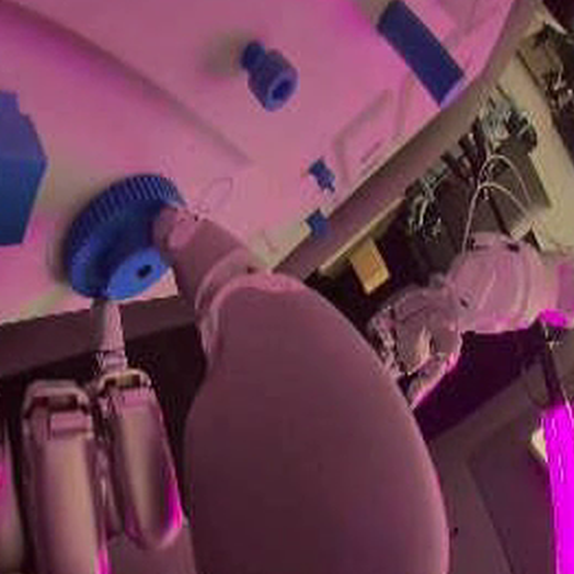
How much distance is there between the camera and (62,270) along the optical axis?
0.352ft

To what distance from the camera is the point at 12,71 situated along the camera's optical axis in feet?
0.14

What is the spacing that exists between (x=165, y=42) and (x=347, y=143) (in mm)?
171

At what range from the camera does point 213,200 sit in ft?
0.54

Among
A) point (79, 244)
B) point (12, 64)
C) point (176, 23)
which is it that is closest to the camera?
point (12, 64)

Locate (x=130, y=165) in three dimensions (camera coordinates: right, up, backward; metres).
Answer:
(-0.055, 0.039, -0.098)

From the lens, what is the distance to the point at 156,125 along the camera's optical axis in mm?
93

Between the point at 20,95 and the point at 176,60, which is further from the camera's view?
the point at 176,60

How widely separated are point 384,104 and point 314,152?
0.218ft

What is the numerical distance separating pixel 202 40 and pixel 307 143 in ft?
0.38

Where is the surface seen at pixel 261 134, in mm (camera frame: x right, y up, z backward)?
(-9, 59, -140)

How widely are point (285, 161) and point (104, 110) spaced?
0.407 feet

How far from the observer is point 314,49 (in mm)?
113

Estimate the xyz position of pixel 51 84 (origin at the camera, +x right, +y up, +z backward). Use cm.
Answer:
(-5.5, 4.6, -5.4)

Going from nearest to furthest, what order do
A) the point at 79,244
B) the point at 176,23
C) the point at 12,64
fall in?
the point at 12,64
the point at 176,23
the point at 79,244

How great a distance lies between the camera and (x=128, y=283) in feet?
0.39

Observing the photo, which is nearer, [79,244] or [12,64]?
[12,64]

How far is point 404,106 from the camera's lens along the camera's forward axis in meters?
0.24

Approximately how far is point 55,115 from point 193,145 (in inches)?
2.39

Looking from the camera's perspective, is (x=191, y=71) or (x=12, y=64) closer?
(x=12, y=64)

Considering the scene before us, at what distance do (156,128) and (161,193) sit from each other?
22 mm

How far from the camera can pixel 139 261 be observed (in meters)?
0.11

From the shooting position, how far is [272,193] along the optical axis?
0.21m
